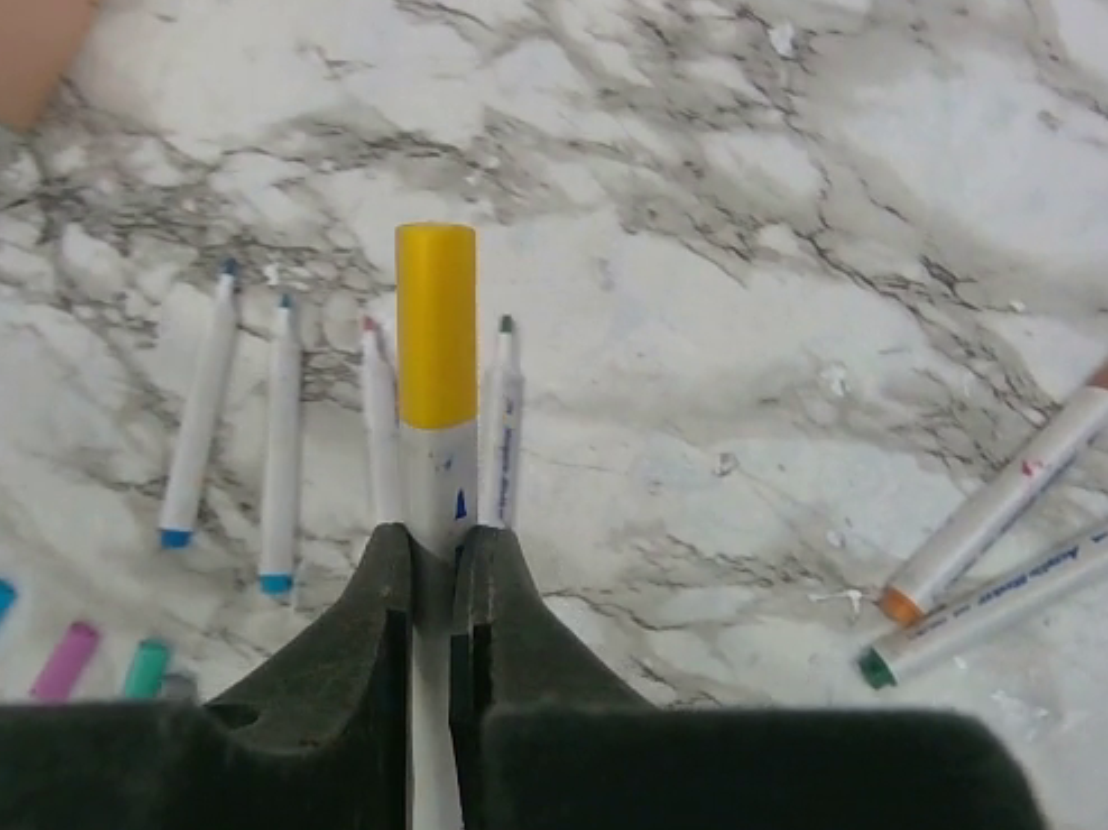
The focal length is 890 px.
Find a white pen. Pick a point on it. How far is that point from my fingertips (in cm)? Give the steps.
Where the fingertips would meet: pixel (448, 541), depth ≈ 14.9 cm
White pen: pixel (207, 389), depth ≈ 33.9 cm
Forward = object depth - fingertip depth = 33.9 - 14.9 = 19.0 cm
Right of the fingertips ≈ -10.1 cm
Down from the fingertips ≈ -3.5 cm
Distance = √(forward² + right² + down²) = √(19.0² + (-10.1)² + (-3.5)²) = 21.8 cm
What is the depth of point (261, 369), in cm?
33.9
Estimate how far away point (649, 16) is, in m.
0.320
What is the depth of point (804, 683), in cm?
28.1
